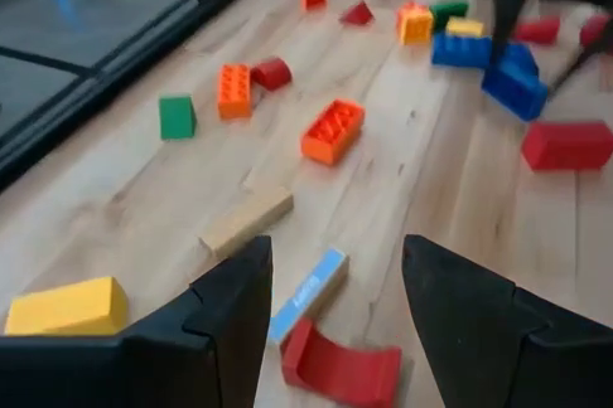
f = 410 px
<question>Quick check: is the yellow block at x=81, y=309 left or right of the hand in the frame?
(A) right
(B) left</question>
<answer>B</answer>
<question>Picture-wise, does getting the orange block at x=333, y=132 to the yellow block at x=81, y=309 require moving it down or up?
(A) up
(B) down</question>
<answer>B</answer>
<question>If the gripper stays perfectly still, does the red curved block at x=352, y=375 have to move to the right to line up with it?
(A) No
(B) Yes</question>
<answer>A</answer>
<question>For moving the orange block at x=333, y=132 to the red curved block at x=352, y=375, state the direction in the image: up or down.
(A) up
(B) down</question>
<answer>B</answer>
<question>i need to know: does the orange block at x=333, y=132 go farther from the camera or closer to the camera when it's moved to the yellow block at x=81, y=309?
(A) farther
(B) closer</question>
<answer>B</answer>
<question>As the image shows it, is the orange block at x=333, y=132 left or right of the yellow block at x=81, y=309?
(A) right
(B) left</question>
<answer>A</answer>
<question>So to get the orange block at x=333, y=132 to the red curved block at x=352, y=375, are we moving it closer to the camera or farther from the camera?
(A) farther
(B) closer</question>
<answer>B</answer>
